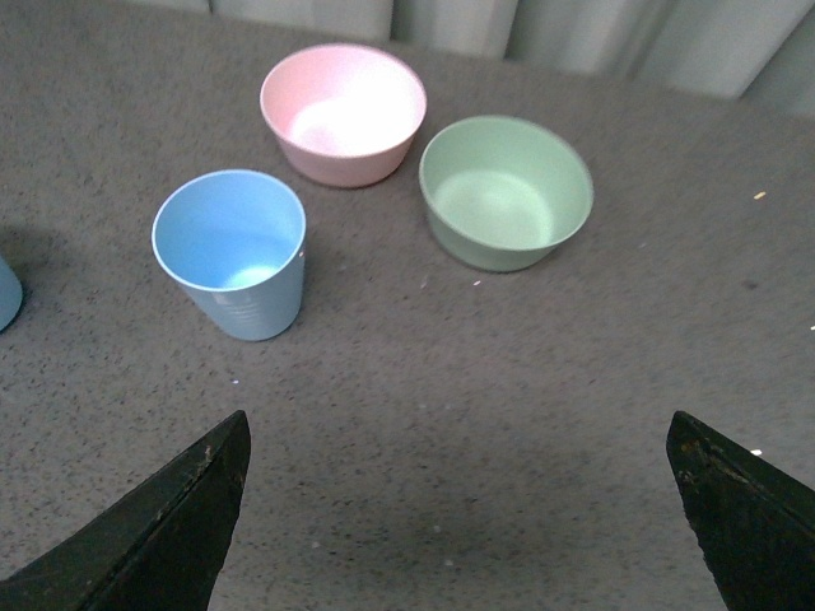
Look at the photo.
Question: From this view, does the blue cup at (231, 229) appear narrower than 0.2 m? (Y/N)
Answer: Y

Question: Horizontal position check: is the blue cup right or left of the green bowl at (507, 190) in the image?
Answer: left

